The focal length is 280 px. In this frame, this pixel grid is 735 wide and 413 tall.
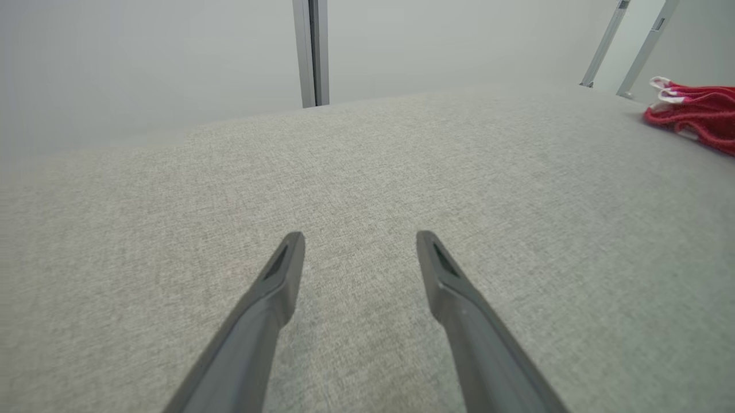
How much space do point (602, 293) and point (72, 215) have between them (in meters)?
0.276

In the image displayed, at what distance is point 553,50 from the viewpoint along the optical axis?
32.71 inches

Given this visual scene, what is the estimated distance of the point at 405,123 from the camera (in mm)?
268

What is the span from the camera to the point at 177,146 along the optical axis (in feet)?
0.715

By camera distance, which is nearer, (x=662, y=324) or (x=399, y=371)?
(x=399, y=371)

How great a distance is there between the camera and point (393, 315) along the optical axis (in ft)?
0.375

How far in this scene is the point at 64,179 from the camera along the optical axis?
0.179 metres

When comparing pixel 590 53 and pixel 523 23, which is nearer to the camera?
pixel 523 23

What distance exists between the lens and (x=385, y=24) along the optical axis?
0.563 metres

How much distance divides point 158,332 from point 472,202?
0.165 meters

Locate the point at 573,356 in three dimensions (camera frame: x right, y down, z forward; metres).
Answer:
(0.081, 0.061, 0.107)

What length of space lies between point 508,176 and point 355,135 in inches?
4.79

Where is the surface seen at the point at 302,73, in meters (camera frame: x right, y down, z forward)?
(-0.121, -0.243, 0.543)

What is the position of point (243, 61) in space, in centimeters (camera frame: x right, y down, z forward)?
(-20.8, -23.7, 48.0)

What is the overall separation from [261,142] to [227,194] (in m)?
0.071

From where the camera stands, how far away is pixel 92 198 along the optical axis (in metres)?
0.162

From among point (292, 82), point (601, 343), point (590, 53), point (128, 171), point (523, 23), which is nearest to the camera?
point (601, 343)

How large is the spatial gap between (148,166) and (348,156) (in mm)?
138

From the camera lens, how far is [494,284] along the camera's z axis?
0.423 ft

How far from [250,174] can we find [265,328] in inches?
5.36

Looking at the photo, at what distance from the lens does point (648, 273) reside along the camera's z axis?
0.141 meters

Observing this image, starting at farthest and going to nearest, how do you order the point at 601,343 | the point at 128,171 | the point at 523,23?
the point at 523,23, the point at 128,171, the point at 601,343

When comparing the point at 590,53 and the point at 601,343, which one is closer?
the point at 601,343
